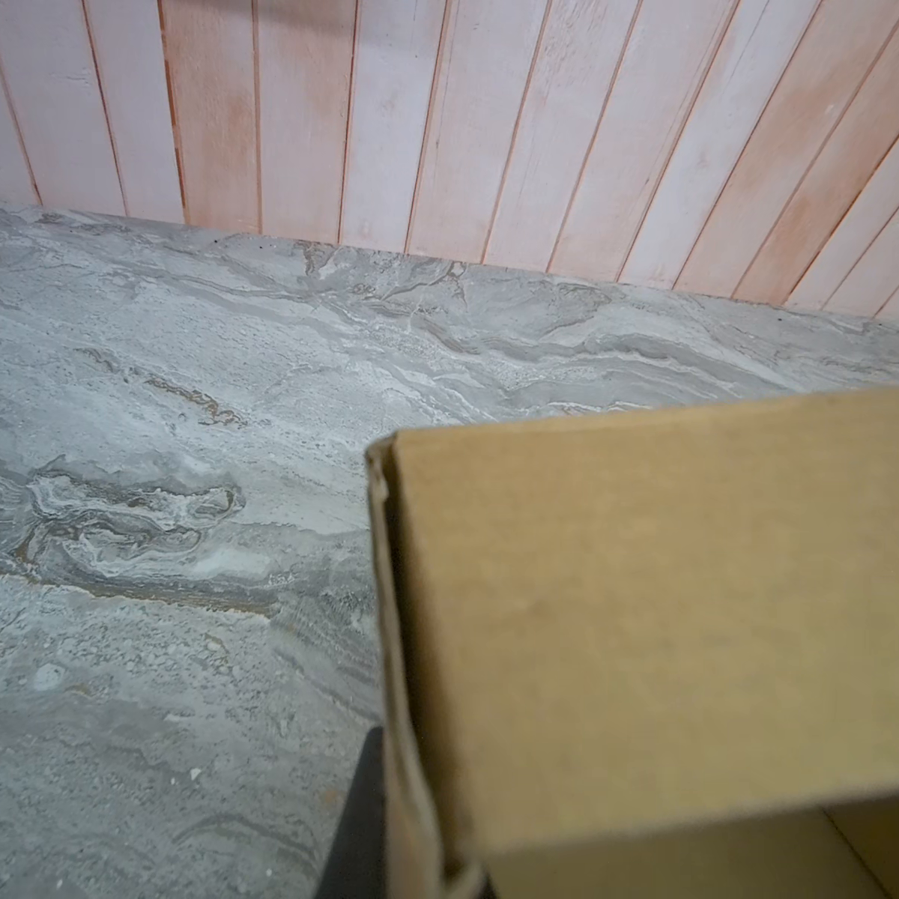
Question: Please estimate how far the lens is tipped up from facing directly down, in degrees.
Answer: 47

